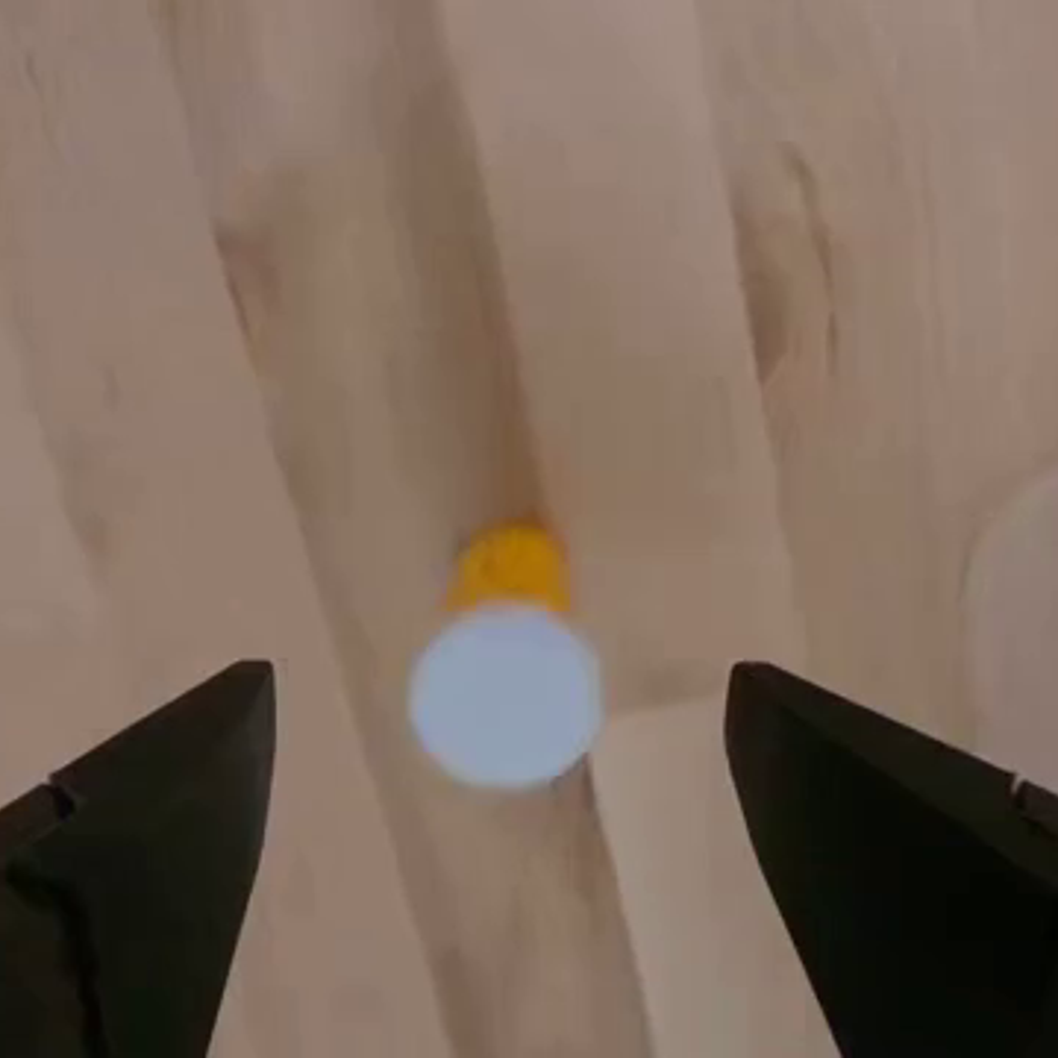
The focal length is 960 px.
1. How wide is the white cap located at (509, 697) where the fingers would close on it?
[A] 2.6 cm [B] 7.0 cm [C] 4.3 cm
A
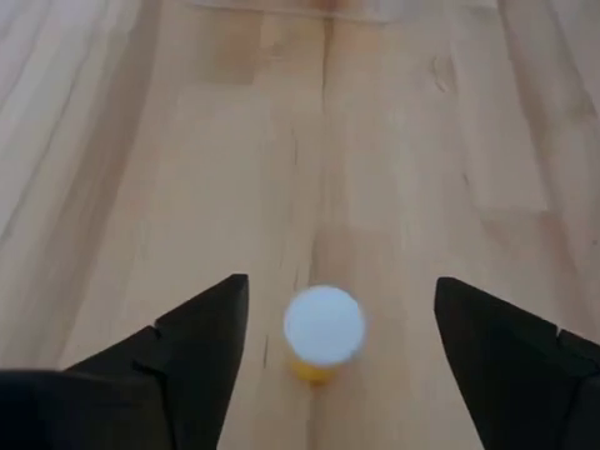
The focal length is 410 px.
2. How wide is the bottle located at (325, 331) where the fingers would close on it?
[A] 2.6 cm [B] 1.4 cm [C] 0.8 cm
A
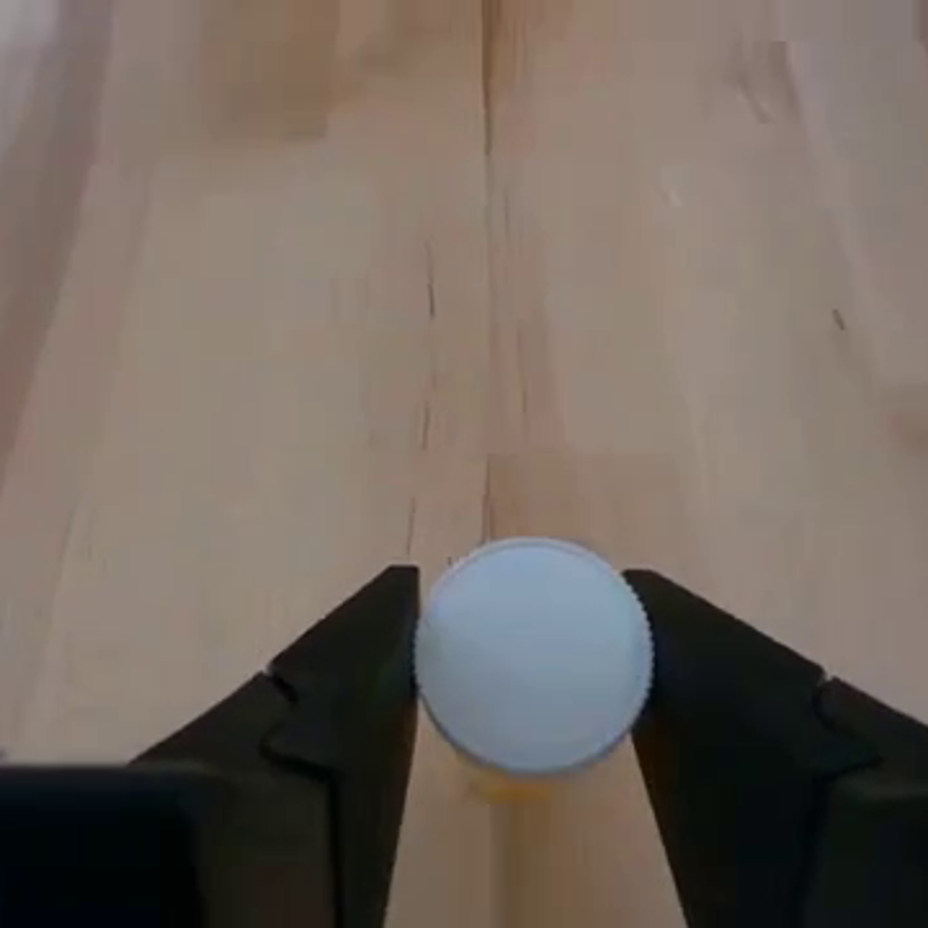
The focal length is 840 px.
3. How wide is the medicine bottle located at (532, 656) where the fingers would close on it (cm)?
2.7 cm
